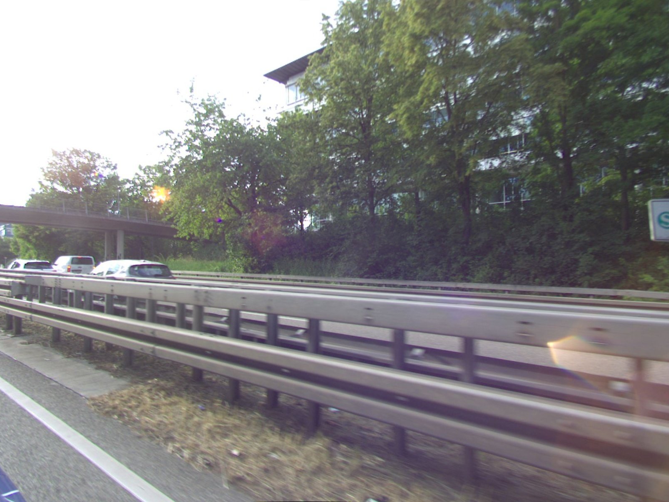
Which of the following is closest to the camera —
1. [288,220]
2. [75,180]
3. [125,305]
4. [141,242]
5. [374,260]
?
[125,305]

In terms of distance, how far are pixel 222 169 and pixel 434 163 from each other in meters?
11.0

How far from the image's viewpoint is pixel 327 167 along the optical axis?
58.1 feet

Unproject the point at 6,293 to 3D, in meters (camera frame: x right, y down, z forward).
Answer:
(-6.19, 0.77, 7.48)

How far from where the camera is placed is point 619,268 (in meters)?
14.0

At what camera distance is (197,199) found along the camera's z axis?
26.6 meters

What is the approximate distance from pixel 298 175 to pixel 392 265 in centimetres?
662

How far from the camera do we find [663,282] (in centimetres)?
1340

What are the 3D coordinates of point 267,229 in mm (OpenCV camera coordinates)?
(-3699, -1136, 22563)

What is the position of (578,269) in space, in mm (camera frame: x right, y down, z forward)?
(7927, 579, 14221)

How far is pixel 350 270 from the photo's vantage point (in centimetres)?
1979

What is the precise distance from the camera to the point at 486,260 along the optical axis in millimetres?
18688

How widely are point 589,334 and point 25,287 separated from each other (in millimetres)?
11934

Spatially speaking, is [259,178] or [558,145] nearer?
[558,145]

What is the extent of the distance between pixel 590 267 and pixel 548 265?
122cm

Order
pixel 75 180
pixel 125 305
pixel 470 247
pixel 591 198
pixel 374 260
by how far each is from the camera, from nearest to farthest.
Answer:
pixel 125 305 < pixel 591 198 < pixel 470 247 < pixel 374 260 < pixel 75 180

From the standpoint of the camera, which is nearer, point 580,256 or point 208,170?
point 580,256

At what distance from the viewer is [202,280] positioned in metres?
4.93

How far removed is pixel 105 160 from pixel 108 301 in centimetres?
4945

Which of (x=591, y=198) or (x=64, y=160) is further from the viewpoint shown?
(x=64, y=160)

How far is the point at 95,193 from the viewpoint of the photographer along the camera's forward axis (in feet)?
154

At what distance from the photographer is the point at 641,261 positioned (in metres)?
13.9

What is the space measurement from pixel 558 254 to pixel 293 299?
383 inches
